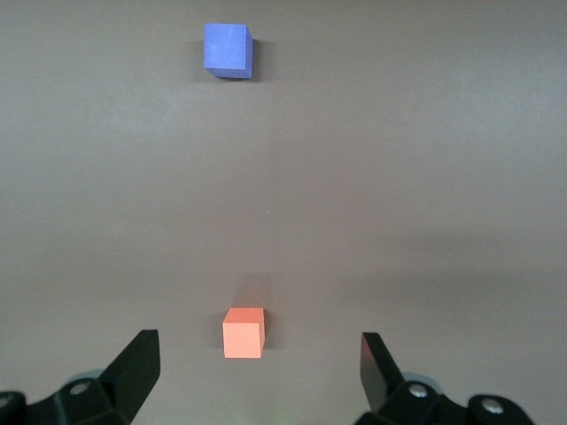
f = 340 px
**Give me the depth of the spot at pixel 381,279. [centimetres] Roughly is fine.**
59

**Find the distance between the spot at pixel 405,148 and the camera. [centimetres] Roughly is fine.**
55

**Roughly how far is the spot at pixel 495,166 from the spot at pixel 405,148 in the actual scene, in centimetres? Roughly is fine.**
15

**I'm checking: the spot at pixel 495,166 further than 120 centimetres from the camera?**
No

